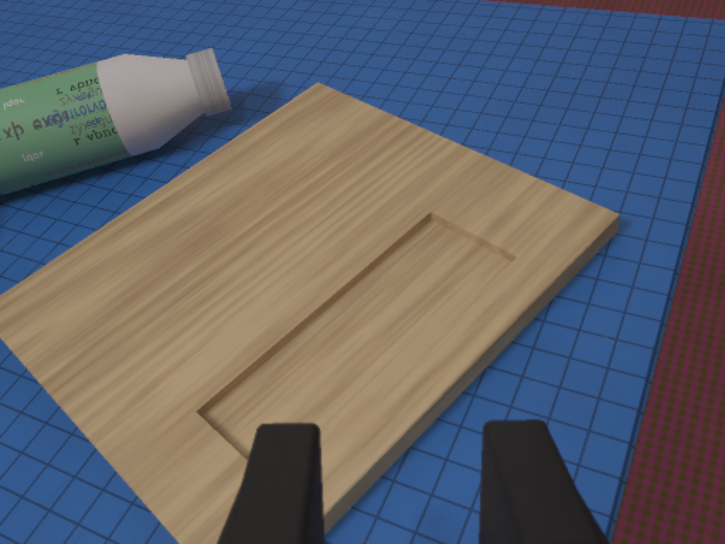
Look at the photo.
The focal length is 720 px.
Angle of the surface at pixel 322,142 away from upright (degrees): 90°
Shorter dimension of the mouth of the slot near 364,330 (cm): 4 cm
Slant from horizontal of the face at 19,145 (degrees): 68°
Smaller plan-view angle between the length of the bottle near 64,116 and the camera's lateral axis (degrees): 17°
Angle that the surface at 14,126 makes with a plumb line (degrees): 42°
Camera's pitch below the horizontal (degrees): 46°
